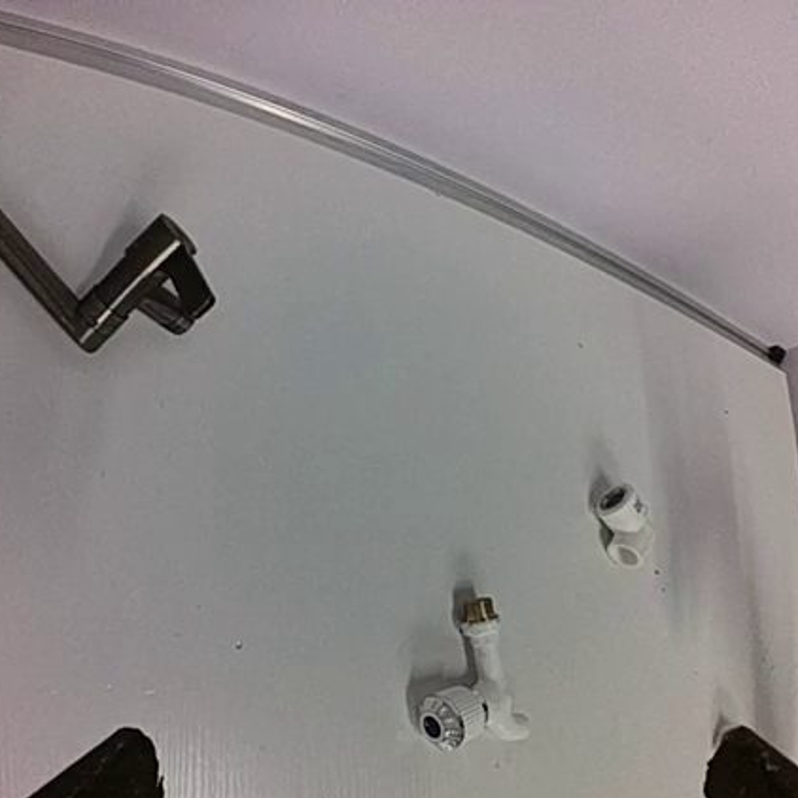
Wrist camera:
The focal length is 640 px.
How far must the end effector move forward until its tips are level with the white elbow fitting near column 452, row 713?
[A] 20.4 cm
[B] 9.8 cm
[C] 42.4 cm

A

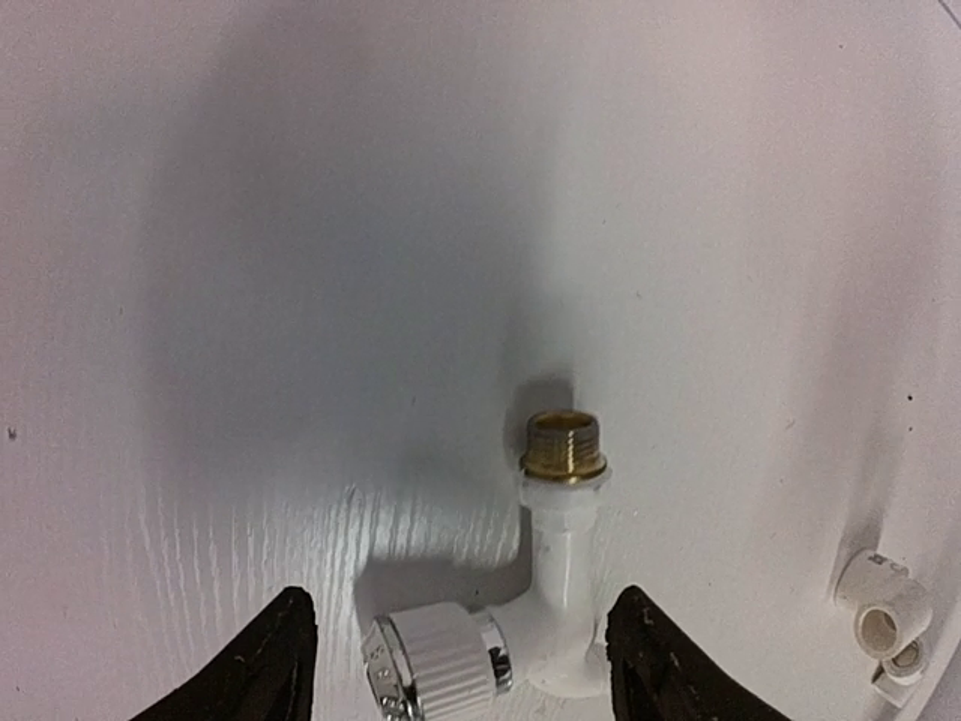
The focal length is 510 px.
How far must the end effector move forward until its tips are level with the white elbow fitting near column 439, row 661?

1.0 cm.

